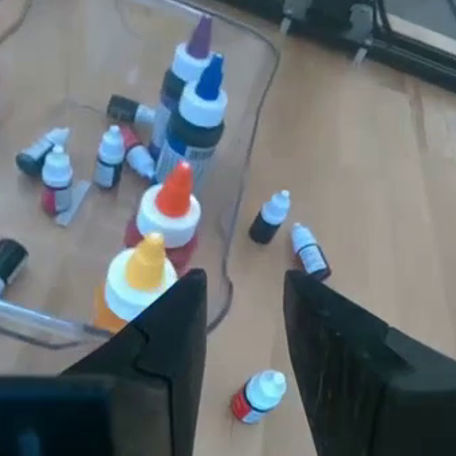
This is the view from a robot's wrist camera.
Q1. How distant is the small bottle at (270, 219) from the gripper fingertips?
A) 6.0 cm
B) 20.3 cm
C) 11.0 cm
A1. B)

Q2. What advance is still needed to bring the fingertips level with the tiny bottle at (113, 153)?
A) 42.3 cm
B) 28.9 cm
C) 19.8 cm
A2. C)

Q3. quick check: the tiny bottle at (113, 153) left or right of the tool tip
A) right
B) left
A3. B)

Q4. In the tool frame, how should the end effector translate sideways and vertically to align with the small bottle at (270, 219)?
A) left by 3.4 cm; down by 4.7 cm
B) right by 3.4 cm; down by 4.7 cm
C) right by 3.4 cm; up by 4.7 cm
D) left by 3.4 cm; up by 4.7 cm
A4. B)

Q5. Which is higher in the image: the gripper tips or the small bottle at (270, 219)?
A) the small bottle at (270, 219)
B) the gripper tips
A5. A)

